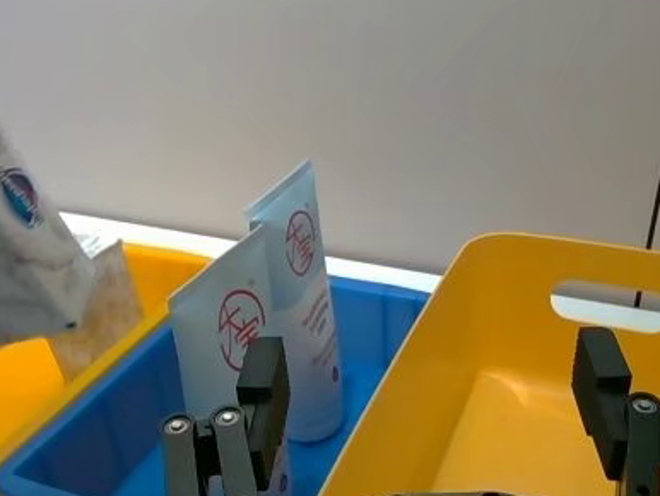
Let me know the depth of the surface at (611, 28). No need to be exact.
48 centimeters
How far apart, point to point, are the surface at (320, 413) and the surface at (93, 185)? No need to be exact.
44 centimeters
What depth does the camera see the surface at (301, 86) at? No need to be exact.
61 centimeters
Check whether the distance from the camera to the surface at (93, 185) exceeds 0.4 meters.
yes
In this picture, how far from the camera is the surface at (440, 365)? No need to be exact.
42 centimeters
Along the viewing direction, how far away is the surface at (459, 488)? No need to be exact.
41 centimeters
